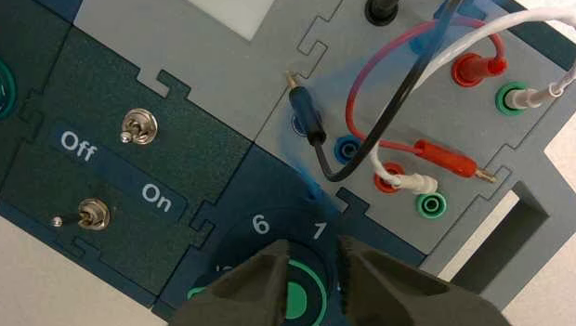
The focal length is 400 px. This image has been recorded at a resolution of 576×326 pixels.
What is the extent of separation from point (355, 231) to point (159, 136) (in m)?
0.104

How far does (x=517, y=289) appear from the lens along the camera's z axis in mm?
185

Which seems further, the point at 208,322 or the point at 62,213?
the point at 62,213

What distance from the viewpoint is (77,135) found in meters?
0.195

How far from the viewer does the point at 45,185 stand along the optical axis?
0.663 feet

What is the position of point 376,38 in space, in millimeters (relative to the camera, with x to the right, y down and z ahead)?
(38, -53, 171)

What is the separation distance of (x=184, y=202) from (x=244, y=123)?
5.0 cm

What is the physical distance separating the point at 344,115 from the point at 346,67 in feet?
0.069

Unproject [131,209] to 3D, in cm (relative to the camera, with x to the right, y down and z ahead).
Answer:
(-7.9, 2.4, 19.9)

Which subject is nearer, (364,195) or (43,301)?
(364,195)

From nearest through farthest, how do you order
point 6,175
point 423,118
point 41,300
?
1. point 423,118
2. point 6,175
3. point 41,300

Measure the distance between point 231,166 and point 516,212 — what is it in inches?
5.77

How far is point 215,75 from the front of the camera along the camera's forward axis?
0.182m

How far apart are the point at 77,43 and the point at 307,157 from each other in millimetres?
119

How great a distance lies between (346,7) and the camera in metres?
0.170

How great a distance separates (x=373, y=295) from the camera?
0.099 metres

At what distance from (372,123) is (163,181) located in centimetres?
10.4

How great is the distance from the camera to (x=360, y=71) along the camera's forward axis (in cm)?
17.4

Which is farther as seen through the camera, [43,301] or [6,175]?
[43,301]

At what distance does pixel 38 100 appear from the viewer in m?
0.193

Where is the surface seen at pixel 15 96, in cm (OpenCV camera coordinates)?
(-13.2, -3.2, 19.3)

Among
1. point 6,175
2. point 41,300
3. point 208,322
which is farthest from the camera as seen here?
point 41,300

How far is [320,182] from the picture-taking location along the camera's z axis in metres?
0.186
